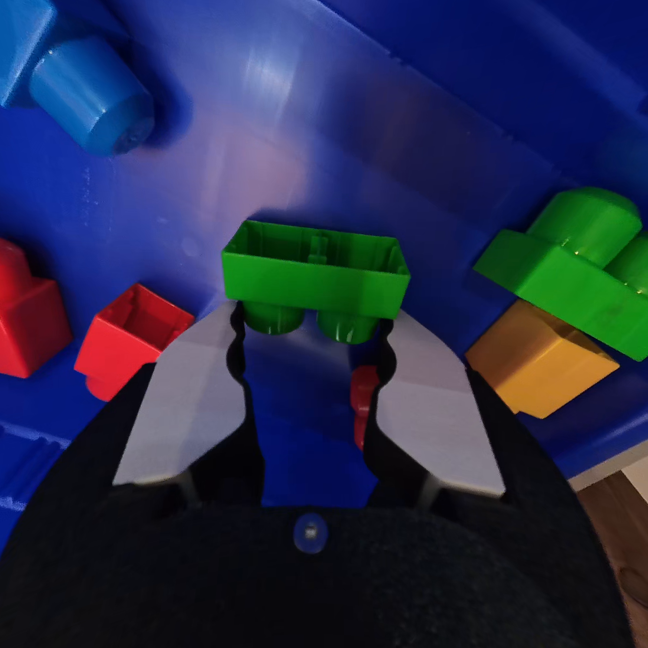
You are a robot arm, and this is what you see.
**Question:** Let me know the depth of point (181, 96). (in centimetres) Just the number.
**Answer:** 10.1

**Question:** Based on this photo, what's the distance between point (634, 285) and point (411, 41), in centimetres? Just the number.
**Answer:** 10.8

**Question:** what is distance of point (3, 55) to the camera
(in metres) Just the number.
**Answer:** 0.071

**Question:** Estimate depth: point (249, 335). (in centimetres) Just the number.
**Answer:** 15.7

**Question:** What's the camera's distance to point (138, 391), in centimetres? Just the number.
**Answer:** 7.7

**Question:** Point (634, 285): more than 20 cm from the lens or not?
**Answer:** No

